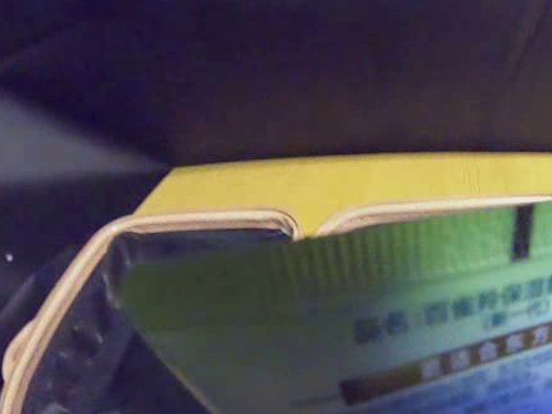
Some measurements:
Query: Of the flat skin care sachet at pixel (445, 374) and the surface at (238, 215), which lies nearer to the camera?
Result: It looks like the flat skin care sachet at pixel (445, 374) is nearer.
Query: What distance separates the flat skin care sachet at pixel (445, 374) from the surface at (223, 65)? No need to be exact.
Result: Around 42 cm, point to point.
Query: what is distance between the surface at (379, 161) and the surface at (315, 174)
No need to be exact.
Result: roughly 8 cm
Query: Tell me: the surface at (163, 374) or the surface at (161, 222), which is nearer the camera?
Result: That would be the surface at (163, 374).
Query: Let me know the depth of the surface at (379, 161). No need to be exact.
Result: Depth: 48 cm.
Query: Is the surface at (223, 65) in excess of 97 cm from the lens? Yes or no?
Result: No.
